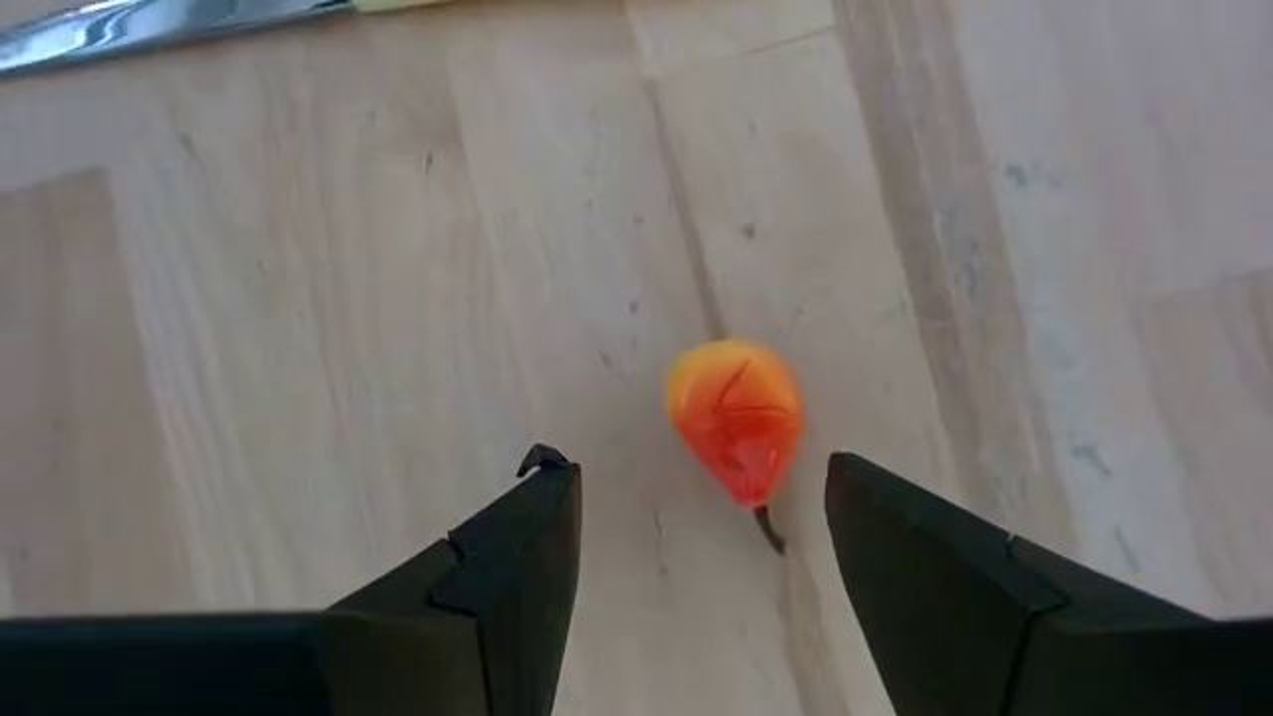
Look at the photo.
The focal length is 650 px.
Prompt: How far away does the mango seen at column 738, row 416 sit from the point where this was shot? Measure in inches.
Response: roughly 4.9in

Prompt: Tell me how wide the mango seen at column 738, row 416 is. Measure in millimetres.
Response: roughly 31mm

